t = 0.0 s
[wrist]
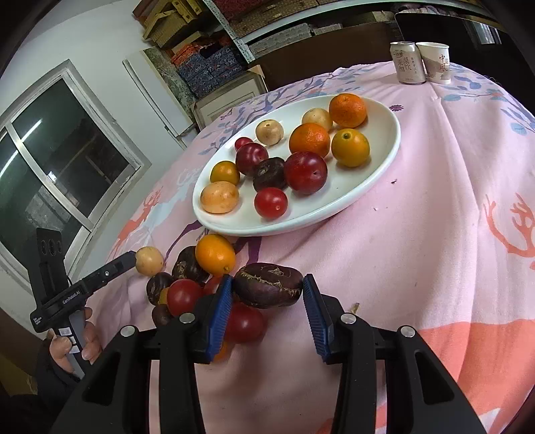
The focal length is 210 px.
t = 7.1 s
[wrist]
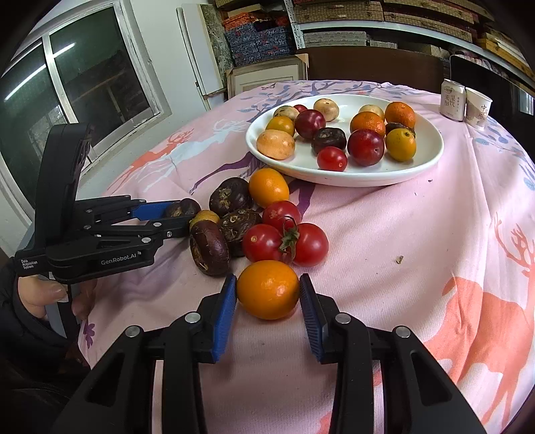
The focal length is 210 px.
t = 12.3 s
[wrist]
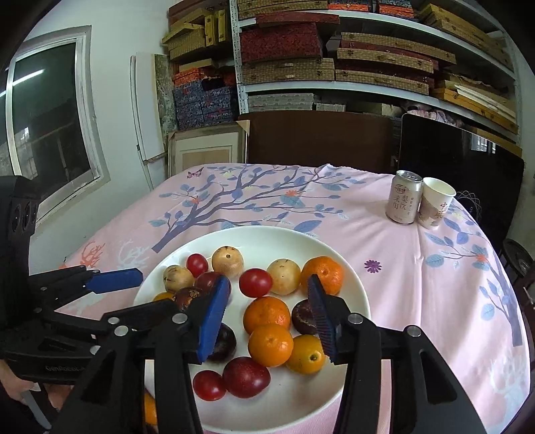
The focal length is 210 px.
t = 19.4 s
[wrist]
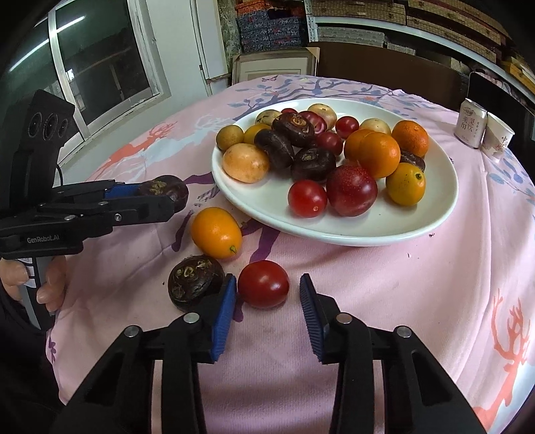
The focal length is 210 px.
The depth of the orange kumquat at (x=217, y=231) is 13.6 centimeters.
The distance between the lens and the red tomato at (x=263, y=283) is 11.2 centimeters.
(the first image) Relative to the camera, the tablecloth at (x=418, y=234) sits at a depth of 11.6 centimeters.
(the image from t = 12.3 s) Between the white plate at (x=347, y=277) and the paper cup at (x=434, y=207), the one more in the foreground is the white plate.
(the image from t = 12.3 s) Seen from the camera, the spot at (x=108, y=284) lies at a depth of 14.0 centimeters.
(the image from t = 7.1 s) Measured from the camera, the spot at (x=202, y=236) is 13.8 centimeters away.
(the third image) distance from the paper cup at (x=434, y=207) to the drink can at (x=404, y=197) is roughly 6.5 centimeters
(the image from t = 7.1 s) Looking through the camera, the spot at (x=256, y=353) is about 10.3 centimeters away.
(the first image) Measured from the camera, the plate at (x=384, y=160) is 12.8 centimeters away.
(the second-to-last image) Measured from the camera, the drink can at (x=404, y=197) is 30.7 centimeters away.
